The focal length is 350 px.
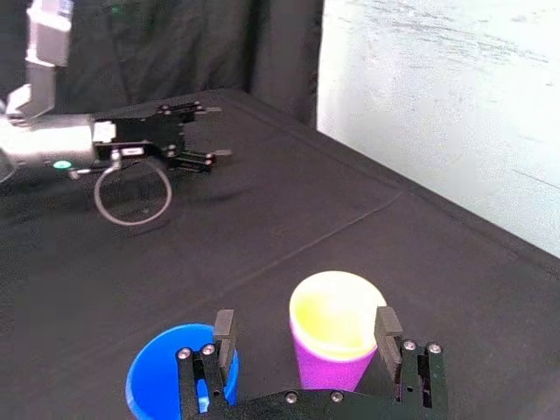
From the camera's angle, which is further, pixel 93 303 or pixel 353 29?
pixel 353 29

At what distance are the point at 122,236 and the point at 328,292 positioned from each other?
0.966 ft

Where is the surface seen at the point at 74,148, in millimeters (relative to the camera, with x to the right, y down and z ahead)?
(-222, -72, 364)

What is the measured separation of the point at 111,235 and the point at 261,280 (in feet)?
0.661

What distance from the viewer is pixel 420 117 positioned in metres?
0.776

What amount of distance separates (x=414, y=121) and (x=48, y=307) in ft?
2.516

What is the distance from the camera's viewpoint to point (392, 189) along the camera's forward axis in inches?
19.94

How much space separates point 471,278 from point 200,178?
38.5 cm

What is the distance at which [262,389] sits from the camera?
0.275 metres

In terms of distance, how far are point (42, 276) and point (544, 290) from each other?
1.752ft

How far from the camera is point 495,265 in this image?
15.13 inches

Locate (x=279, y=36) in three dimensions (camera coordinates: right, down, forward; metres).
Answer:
(-0.010, -0.439, 0.839)

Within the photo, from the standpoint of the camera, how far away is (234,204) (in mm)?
477

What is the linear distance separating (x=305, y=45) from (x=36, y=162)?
67.4cm

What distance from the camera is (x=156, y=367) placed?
0.223m

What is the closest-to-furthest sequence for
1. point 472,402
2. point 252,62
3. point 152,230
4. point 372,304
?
1. point 372,304
2. point 472,402
3. point 152,230
4. point 252,62

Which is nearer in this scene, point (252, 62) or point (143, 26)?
point (143, 26)

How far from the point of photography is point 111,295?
1.149 ft

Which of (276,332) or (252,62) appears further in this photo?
(252,62)

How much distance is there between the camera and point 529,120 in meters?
0.596

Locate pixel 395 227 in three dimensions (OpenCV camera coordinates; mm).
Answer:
(143, 15, 438)

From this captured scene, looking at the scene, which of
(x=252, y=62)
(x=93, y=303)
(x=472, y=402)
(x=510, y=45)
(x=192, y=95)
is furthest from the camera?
(x=252, y=62)

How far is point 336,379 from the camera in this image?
22.7 centimetres
